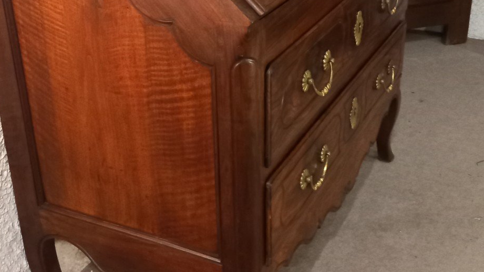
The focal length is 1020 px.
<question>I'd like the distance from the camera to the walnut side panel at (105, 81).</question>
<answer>about 6.5 ft</answer>
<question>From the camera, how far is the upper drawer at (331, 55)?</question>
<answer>about 7.0 ft</answer>
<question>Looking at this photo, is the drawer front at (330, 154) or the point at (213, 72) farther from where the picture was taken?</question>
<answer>the drawer front at (330, 154)</answer>
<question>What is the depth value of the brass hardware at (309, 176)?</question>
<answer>about 7.1 ft</answer>
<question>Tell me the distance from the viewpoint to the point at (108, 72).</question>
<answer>about 6.5 ft</answer>
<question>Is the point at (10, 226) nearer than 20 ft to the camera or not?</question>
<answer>yep</answer>
